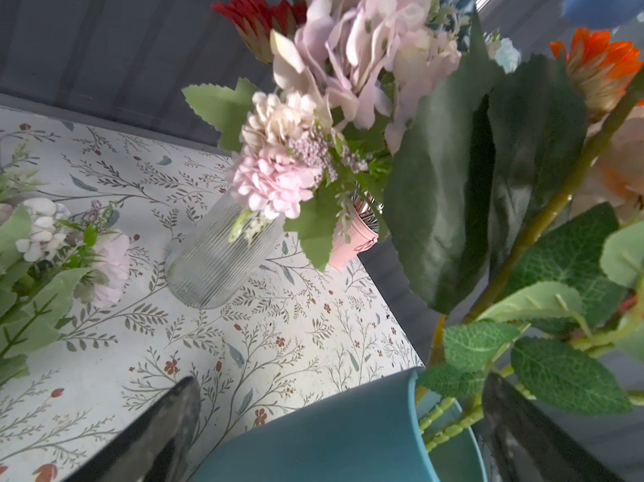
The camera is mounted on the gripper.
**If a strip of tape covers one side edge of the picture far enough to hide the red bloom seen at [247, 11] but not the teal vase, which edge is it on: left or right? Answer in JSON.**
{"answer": "left"}

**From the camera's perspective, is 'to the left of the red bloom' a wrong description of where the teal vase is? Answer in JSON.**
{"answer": "yes"}

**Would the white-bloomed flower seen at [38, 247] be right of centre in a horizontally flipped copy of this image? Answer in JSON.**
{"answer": "yes"}

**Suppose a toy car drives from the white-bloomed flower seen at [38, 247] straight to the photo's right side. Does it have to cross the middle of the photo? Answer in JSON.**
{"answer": "yes"}

